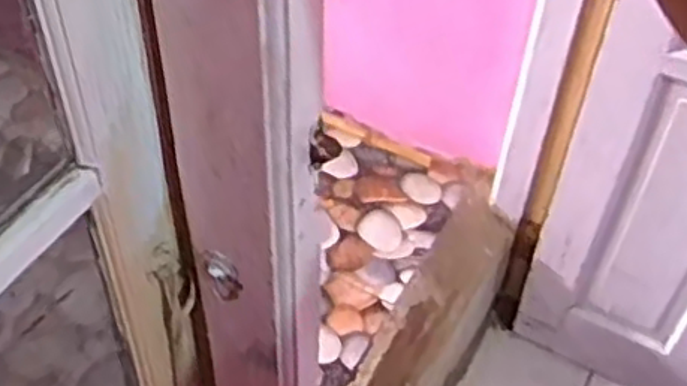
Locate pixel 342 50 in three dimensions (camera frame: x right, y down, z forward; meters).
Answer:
(-0.006, -0.298, 1.774)

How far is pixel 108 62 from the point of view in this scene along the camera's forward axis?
0.428 meters

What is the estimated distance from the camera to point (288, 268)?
53.9cm

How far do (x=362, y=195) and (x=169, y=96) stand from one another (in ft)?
4.022

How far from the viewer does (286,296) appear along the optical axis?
0.559m

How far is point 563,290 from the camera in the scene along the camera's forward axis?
169.6 centimetres

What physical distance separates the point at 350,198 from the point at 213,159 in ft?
3.937

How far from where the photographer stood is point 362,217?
1648mm

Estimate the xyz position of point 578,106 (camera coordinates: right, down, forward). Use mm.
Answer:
(390, -146, 1480)

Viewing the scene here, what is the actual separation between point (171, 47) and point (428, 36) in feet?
4.186

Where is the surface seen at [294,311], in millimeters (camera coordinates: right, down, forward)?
(-35, 80, 582)

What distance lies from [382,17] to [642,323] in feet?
2.499

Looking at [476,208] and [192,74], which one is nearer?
[192,74]

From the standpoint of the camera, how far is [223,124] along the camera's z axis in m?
0.460

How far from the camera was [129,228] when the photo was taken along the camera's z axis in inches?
20.27

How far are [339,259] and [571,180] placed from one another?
43.5 cm

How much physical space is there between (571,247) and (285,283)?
1172 mm

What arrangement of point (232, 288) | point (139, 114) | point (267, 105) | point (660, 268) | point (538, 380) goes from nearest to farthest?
1. point (267, 105)
2. point (139, 114)
3. point (232, 288)
4. point (660, 268)
5. point (538, 380)

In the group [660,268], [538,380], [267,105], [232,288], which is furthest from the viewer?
[538,380]

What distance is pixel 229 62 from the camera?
1.382 ft

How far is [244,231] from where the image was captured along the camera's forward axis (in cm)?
52.0

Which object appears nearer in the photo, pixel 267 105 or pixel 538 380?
pixel 267 105

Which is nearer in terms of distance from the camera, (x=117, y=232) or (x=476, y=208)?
(x=117, y=232)
